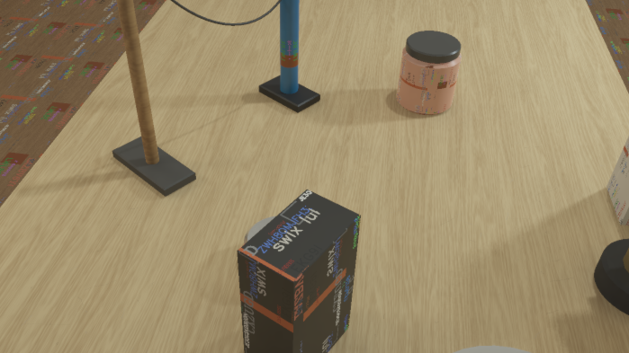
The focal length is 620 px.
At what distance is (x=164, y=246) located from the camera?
0.740 metres

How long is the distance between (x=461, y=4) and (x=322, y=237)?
933mm

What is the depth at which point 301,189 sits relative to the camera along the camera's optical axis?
0.831 metres

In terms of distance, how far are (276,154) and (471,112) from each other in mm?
327

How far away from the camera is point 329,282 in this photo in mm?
554

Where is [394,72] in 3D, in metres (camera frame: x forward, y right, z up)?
(1.083, 0.139, 0.181)

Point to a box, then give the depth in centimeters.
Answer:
(297, 287), 49.7 centimeters

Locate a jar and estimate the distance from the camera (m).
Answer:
(428,72), 0.927 m

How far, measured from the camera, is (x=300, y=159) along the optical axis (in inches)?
34.72

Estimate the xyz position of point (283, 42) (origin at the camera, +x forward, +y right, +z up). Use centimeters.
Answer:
(93.7, -4.8, 20.3)

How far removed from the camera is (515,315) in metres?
0.677

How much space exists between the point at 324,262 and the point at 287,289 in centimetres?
4.4

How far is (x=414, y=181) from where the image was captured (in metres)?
0.850

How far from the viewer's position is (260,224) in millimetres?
725

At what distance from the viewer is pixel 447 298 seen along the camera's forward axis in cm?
69.2

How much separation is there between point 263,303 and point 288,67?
0.511 meters
